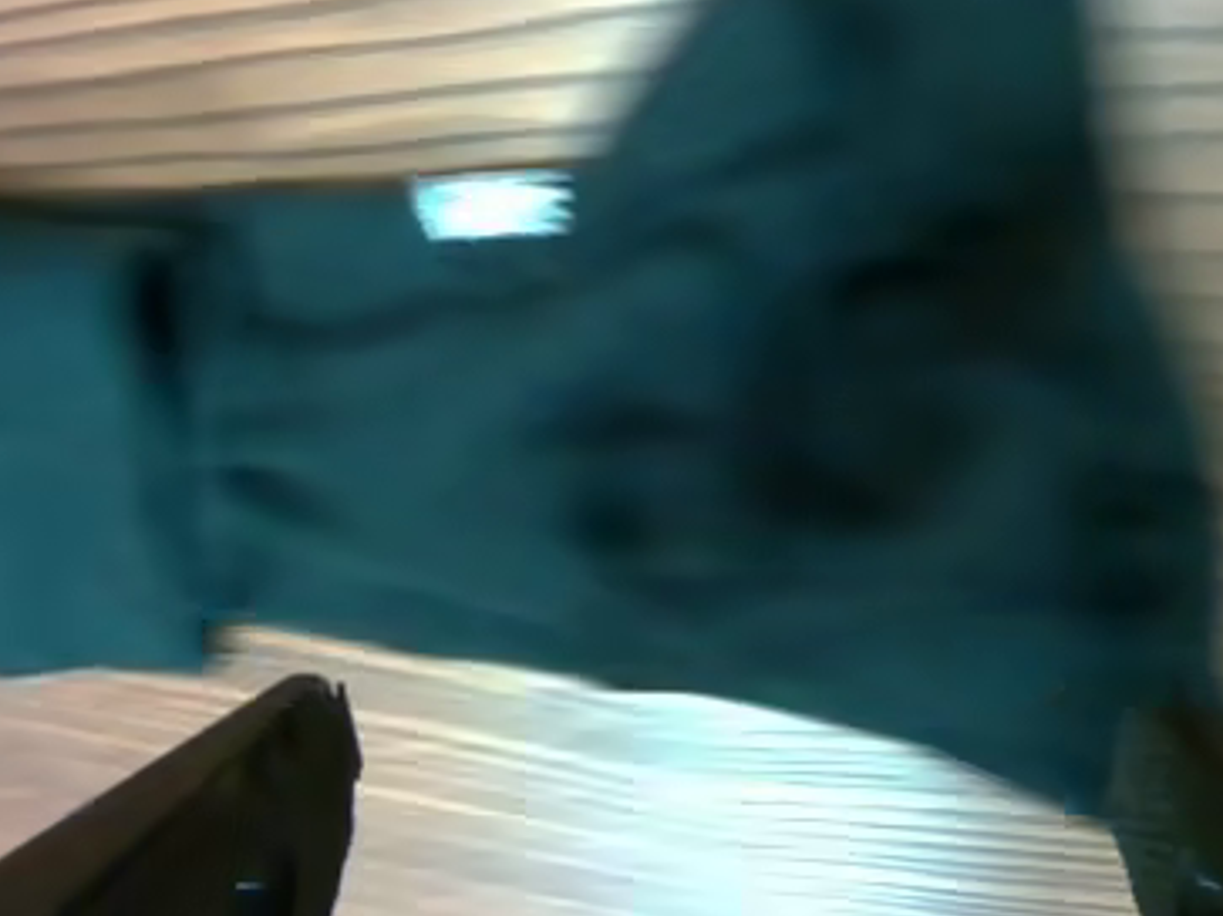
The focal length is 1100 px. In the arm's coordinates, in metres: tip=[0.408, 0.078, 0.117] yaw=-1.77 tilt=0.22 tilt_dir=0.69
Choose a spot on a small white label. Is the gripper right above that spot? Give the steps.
Small white label: at (490, 203)
Where the gripper would land: (842, 341)
Offset right in the image ~ -0.071 m
Offset up in the image ~ 0.023 m
Image right, in the arm's axes = (cos(yaw), sin(yaw)) = (cos(-1.77), sin(-1.77)) = (-0.198, -0.980)
Image up, in the arm's axes = (-sin(yaw), cos(yaw)) = (0.980, -0.198)
Move = offset right * image right + offset up * image up = -0.071 * (-0.198, -0.980) + 0.023 * (0.980, -0.198) = (0.037, 0.065) m
New position = tip + move = (0.408, 0.078) + (0.037, 0.065) = (0.445, 0.143) m
Length of the move = sqrt(0.037**2 + 0.065**2) = 0.075 m
Lined up (within 0.02 m)? 0.075 >= 0.02, so no
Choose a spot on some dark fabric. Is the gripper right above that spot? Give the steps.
Dark fabric: at (746, 446)
Where the gripper would land: (842, 341)
Offset right in the image ~ -0.018 m
Offset up in the image ~ -0.022 m
Image right, in the arm's axes = (cos(yaw), sin(yaw)) = (cos(-1.77), sin(-1.77)) = (-0.198, -0.980)
Image up, in the arm's axes = (-sin(yaw), cos(yaw)) = (0.980, -0.198)
Move = offset right * image right + offset up * image up = -0.018 * (-0.198, -0.980) + (-0.022) * (0.980, -0.198) = (-0.018, 0.022) m
New position = tip + move = (0.408, 0.078) + (-0.018, 0.022) = (0.390, 0.100) m
Length of the move = sqrt((-0.018)**2 + 0.022**2) = 0.028 m
Lined up (within 0.02 m)? 0.028 >= 0.02, so no
